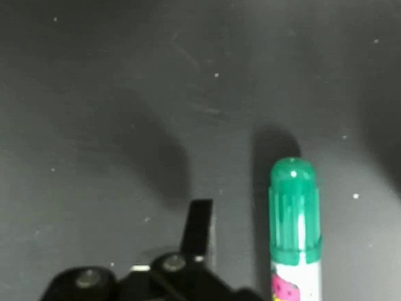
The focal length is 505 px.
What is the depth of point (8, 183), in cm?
17.2
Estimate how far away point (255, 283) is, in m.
0.187
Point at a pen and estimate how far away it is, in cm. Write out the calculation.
Position in the image: (294, 217)
Edge pixels: (269, 248), (321, 246)
Span in pixels = √((321 − 269)² + (248 − 246)²) = 52 px
Real span ≈ 1.7 cm
Depth = focal length × real span / span in pixels = 505 × 1.7 / 52 = 16.5 cm
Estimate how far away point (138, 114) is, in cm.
16.6
